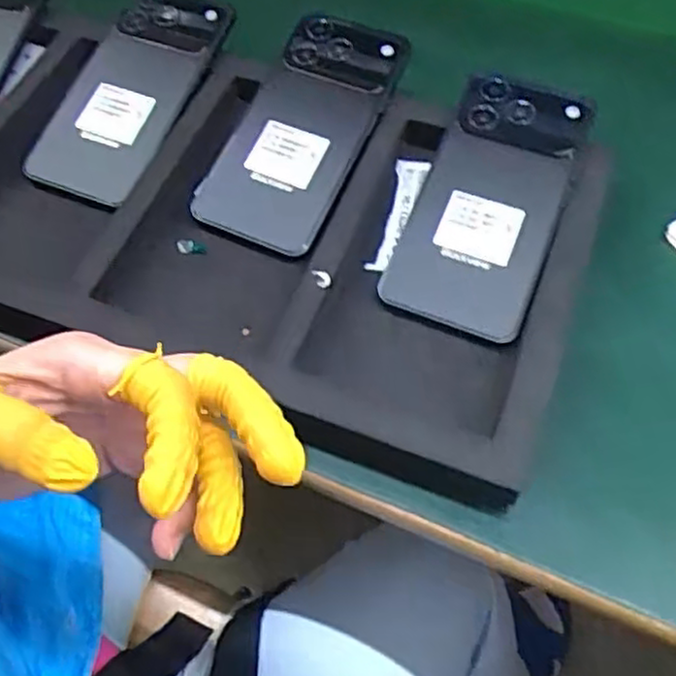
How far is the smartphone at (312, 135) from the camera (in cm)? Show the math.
Edges: (356, 23), (242, 239)
Physical size parallel to the image plane ≈ 15.2 cm
Size in pixels = √((356 − 242)² + (239 − 23)²) = 244 px
Focal length ≈ 740 px
Distance from the camera = focal length × physical size / size in pixels = 740 × 15.2 / 244 = 46.1 cm
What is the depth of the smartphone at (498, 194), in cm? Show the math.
Edges: (528, 84), (442, 325)
Physical size parallel to the image plane ≈ 14.6 cm
Size in pixels = √((528 − 442)² + (325 − 84)²) = 256 px
Distance from the camera = focal length × physical size / size in pixels = 740 × 14.6 / 256 = 42.2 cm
